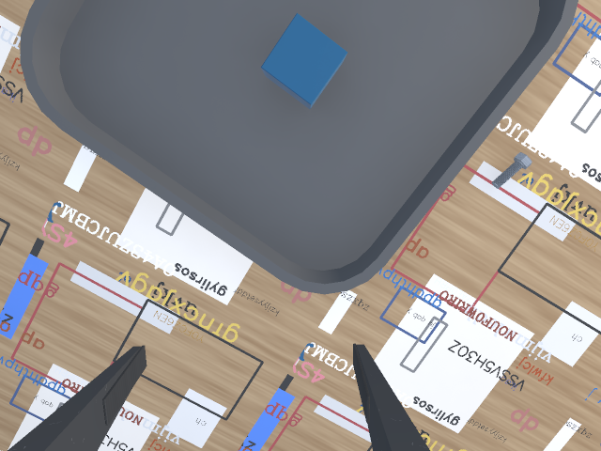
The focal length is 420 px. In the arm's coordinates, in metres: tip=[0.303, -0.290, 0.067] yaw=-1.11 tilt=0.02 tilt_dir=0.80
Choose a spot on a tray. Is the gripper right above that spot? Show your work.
Tray: pixel (267, 147)
Going straight down, the gripper lands at: (271, 265)
Gap right in the image: about -0.001 m
Gap up in the image: about 0.077 m
Image right, in the arm's axes = (cos(yaw), sin(yaw)) = (cos(-1.11), sin(-1.11)) = (0.445, -0.896)
Image up, in the arm's axes = (-sin(yaw), cos(yaw)) = (0.896, 0.445)
Move = gap right * image right + gap up * image up = -0.001 * (0.445, -0.896) + 0.077 * (0.896, 0.445) = (0.069, 0.035) m
Target = tip + move = (0.303, -0.290) + (0.069, 0.035) = (0.372, -0.255) m
Distance to move = sqrt(0.069^2 + 0.035^2) = 0.077 m
Lined up (within 0.02 m)? 0.077 >= 0.02, so no
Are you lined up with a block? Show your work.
Block: pixel (303, 61)
Going straight down, the gripper lands at: (271, 265)
Gap right in the image: about 0.021 m
Gap up in the image: about 0.121 m
Image right, in the arm's axes = (cos(yaw), sin(yaw)) = (cos(-1.11), sin(-1.11)) = (0.445, -0.896)
Image up, in the arm's axes = (-sin(yaw), cos(yaw)) = (0.896, 0.445)
Move = gap right * image right + gap up * image up = 0.021 * (0.445, -0.896) + 0.121 * (0.896, 0.445) = (0.118, 0.035) m
Target = tip + move = (0.303, -0.290) + (0.118, 0.035) = (0.421, -0.255) m
Distance to move = sqrt(0.118^2 + 0.035^2) = 0.123 m
Lined up (within 0.02 m)? 0.123 >= 0.02, so no
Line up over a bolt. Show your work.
Bolt: pixel (513, 169)
Going straight down, the gripper lands at: (271, 265)
Gap right in the image: about 0.151 m
Gap up in the image: about 0.063 m
Image right, in the arm's axes = (cos(yaw), sin(yaw)) = (cos(-1.11), sin(-1.11)) = (0.445, -0.896)
Image up, in the arm's axes = (-sin(yaw), cos(yaw)) = (0.896, 0.445)
Move = gap right * image right + gap up * image up = 0.151 * (0.445, -0.896) + 0.063 * (0.896, 0.445) = (0.124, -0.107) m
Target = tip + move = (0.303, -0.290) + (0.124, -0.107) = (0.427, -0.397) m
Distance to move = sqrt(0.124^2 + (-0.107)^2) = 0.164 m
Already lined up (within 0.02 m)? 0.164 >= 0.02, so no
